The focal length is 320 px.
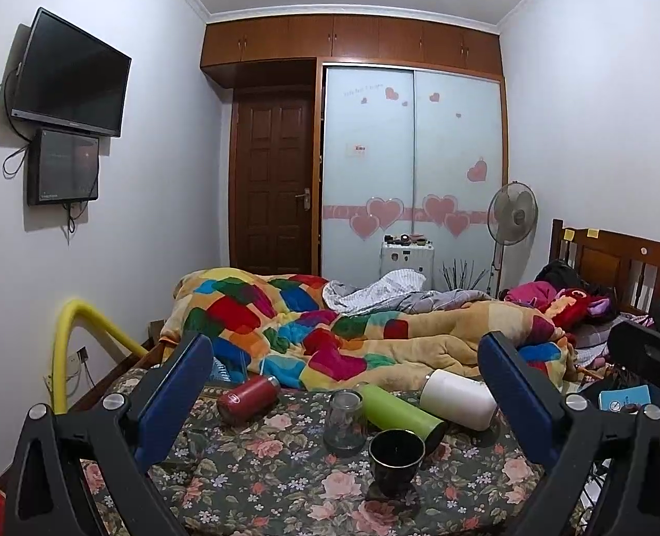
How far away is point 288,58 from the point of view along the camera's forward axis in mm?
2072

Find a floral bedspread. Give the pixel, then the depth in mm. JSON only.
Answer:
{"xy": [262, 489], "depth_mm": 370}

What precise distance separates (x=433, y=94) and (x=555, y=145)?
1.04 metres

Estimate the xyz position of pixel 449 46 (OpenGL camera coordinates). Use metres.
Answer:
(0.953, 1.776, -1.976)

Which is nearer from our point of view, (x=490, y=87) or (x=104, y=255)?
(x=104, y=255)

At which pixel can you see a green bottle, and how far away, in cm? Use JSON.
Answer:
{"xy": [401, 415], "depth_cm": 45.9}

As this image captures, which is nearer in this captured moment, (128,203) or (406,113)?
(128,203)

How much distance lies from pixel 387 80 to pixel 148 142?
5.838 feet

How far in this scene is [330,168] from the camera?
2303 millimetres

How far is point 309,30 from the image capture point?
200.4cm

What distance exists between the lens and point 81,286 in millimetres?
1140

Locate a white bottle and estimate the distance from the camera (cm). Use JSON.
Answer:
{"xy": [458, 398], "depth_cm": 46.7}

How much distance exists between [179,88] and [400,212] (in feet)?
6.33

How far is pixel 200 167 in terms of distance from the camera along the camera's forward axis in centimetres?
247.1

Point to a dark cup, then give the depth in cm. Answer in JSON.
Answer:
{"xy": [396, 455], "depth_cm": 38.2}

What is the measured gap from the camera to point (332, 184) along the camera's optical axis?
2.33 m

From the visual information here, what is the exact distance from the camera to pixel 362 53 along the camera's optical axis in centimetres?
203.7

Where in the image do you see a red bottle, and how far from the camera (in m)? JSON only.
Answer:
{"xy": [248, 391], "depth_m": 0.527}

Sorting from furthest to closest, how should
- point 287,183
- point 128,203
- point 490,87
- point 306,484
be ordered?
point 287,183 > point 490,87 > point 128,203 > point 306,484

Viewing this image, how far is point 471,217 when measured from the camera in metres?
2.30

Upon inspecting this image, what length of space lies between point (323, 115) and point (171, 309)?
1821 millimetres

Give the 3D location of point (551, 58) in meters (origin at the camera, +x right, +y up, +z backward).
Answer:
(1.386, 1.293, -1.300)

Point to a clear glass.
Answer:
(343, 422)
